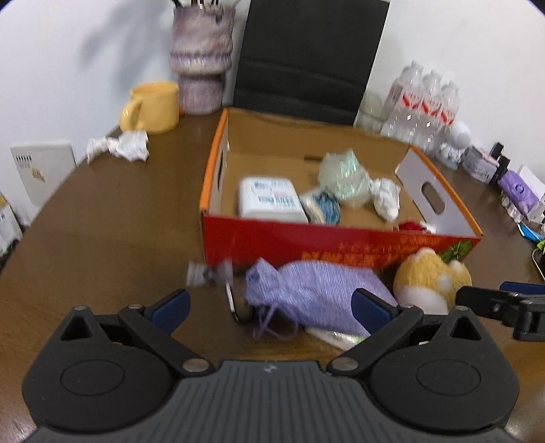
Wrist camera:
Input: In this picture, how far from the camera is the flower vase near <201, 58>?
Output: 0.393 meters
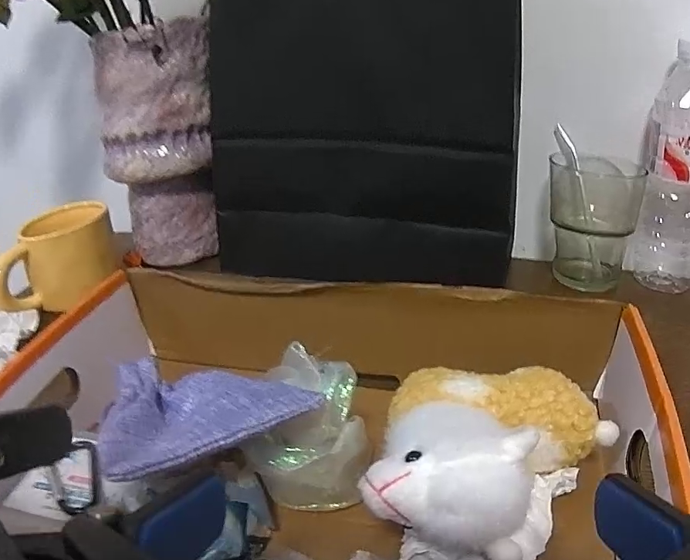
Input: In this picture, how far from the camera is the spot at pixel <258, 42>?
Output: 0.437 meters
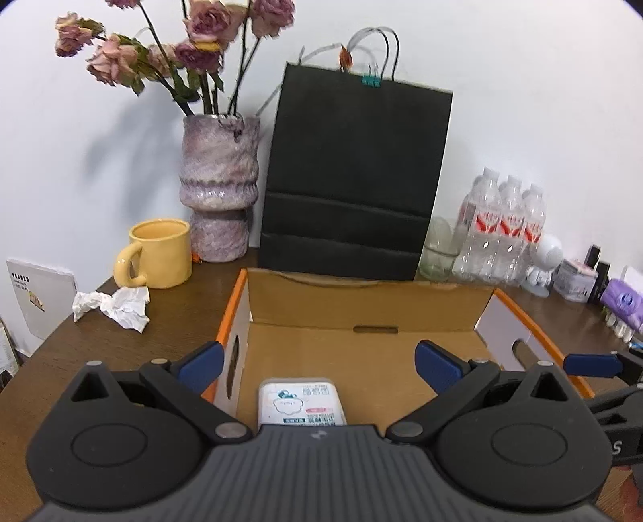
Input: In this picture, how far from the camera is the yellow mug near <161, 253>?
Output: 0.369 meters
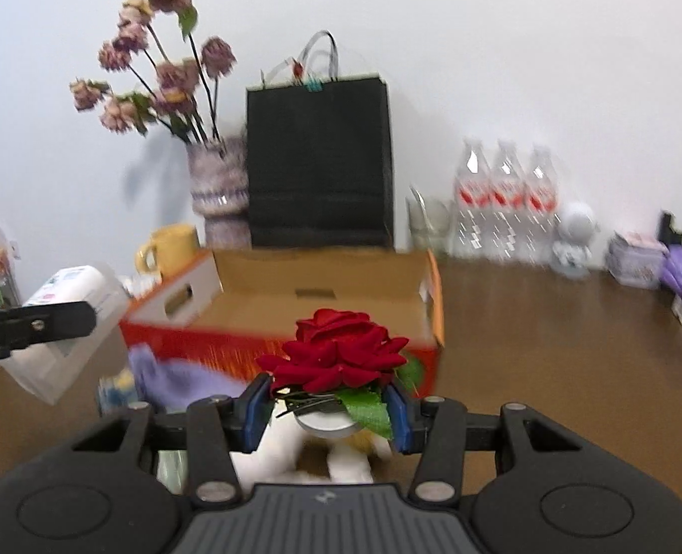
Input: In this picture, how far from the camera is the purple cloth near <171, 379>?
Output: 0.304 meters
